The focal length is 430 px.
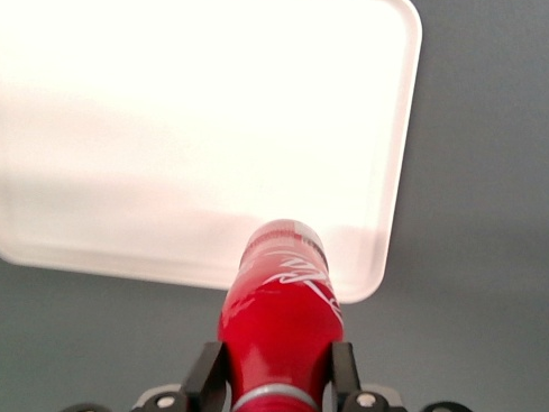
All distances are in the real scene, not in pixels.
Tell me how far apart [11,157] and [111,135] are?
0.324 feet

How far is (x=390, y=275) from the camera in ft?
1.314

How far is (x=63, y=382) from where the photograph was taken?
471 millimetres

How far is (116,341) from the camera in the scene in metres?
0.450

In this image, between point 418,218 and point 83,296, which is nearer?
point 418,218

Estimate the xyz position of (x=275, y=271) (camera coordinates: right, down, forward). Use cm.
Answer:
(0.1, 2.9, 19.1)

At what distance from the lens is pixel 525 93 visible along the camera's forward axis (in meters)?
0.347

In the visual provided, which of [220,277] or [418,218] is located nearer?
[418,218]

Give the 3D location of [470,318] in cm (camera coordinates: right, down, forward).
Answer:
(19.0, 10.8, 40.3)

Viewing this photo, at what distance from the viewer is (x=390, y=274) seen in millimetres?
400

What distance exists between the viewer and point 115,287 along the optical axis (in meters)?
0.434

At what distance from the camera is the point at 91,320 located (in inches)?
17.59

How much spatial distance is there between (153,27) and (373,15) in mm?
180

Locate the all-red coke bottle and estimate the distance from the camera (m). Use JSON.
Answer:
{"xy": [276, 323], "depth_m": 0.156}

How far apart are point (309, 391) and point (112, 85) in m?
0.333

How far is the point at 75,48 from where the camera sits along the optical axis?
1.235 feet

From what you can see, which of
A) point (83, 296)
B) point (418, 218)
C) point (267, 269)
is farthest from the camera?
point (83, 296)

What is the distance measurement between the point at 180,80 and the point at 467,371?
1.275ft
